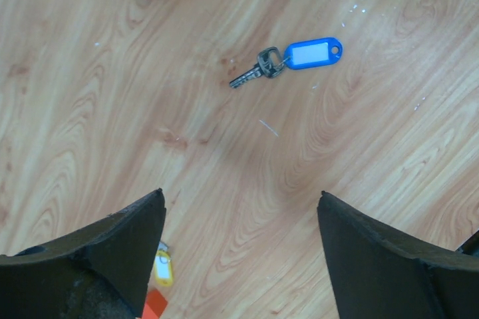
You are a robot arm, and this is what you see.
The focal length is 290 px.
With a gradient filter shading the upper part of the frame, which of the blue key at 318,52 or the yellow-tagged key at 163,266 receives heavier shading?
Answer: the blue key
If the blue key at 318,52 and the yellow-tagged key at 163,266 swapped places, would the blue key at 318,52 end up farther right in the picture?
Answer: no
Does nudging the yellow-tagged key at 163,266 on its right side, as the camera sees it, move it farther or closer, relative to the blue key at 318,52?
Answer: farther
